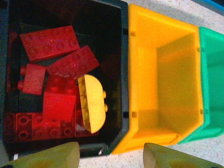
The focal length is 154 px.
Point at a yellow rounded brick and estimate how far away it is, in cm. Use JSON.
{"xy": [91, 102], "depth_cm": 16.6}
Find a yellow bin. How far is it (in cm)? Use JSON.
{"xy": [172, 63], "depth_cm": 25.0}
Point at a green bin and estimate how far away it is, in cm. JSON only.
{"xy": [219, 75], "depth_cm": 29.7}
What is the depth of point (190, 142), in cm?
31.4
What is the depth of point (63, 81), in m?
0.168
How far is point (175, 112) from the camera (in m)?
0.244
